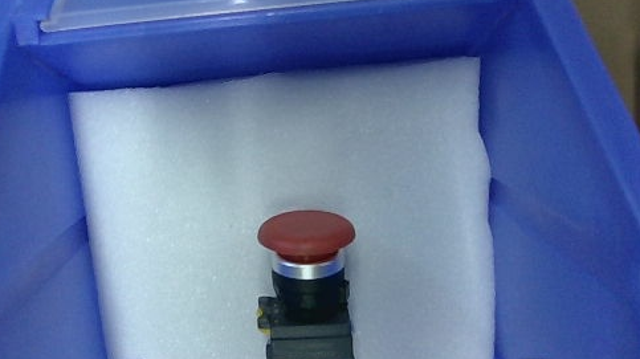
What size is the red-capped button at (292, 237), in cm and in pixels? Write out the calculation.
True span: about 3.7 cm
Opposite edges: (257, 237), (354, 237)
Apparent span = 354 - 257 = 97 px
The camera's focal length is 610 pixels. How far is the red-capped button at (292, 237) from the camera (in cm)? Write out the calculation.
Depth = focal length * true span / apparent span = 610 * 3.7 / 97 = 23.3 cm
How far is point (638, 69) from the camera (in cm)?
28.5
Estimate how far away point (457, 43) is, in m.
0.241
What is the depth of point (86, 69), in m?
0.238
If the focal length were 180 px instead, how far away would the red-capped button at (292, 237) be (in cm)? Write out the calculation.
Depth = focal length * true span / apparent span = 180 * 3.7 / 97 = 6.9 cm
